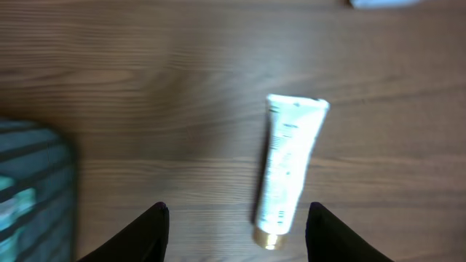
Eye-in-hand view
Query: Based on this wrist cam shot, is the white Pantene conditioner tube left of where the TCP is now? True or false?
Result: false
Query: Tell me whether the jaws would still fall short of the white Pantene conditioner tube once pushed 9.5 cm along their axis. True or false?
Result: true
